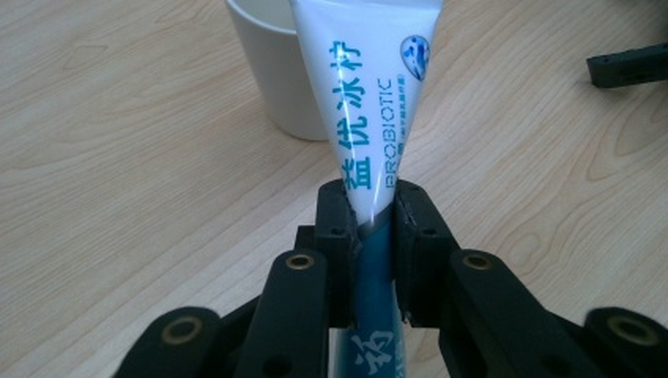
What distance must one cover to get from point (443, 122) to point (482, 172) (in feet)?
0.14

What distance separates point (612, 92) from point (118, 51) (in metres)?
0.34

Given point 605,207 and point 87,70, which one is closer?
point 605,207

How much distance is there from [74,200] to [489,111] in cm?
26.6

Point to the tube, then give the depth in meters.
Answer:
(371, 118), 0.087 meters

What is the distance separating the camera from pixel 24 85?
8.90 inches

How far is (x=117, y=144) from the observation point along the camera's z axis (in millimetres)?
213

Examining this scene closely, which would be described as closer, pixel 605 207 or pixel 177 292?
pixel 177 292

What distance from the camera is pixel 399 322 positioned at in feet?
0.29

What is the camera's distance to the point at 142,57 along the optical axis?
236 millimetres

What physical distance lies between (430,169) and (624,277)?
4.88 inches

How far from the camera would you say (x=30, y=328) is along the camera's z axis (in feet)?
0.58

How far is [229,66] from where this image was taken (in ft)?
0.77

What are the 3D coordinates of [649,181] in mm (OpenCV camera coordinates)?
(199, -4, 213)

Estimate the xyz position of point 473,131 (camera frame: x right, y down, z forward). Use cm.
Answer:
(9.2, -3.7, 22.2)

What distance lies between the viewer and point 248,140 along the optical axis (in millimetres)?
216

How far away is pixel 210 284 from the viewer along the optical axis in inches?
7.33

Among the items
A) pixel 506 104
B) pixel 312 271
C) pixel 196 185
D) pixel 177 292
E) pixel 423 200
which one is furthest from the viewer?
pixel 506 104
